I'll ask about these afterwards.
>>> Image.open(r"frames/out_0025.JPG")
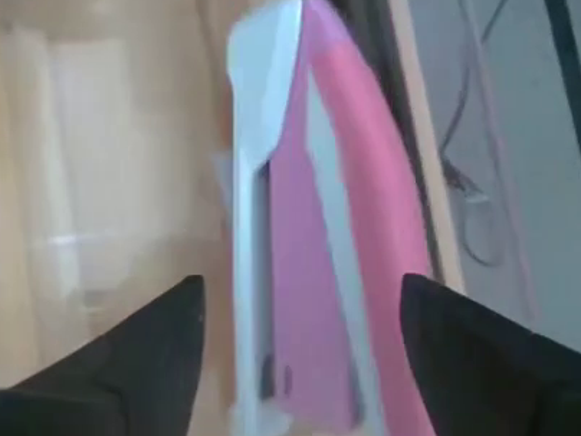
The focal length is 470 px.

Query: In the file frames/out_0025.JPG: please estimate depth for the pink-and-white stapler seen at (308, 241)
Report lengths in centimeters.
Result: 15.6 cm
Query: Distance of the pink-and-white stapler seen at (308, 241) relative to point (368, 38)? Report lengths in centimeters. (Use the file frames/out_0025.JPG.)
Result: 11.3 cm
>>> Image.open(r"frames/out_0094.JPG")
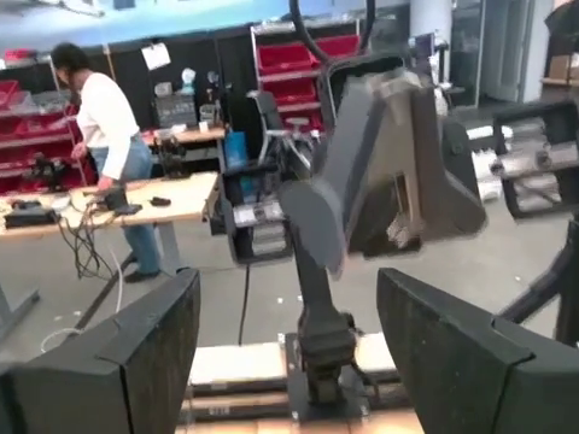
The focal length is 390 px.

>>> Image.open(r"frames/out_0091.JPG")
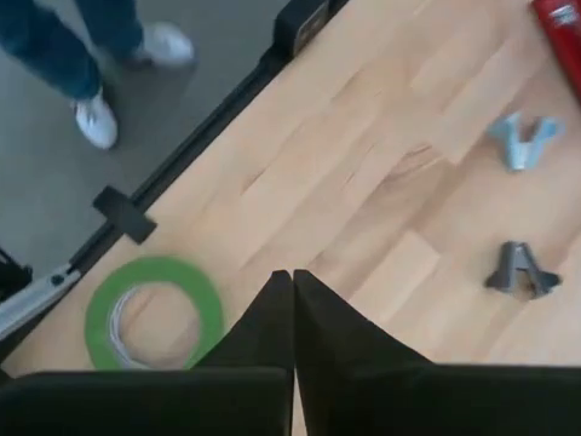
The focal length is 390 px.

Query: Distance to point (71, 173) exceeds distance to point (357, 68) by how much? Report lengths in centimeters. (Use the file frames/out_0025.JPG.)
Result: 3.3 cm
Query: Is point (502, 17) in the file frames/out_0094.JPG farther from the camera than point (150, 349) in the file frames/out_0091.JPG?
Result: yes
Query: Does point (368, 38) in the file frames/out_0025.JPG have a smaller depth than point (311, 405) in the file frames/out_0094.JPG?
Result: yes
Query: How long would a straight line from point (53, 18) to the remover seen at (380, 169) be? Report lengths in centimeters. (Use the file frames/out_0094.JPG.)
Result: 592.0 cm
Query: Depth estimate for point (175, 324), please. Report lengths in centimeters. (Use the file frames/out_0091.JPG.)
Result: 35.5 cm
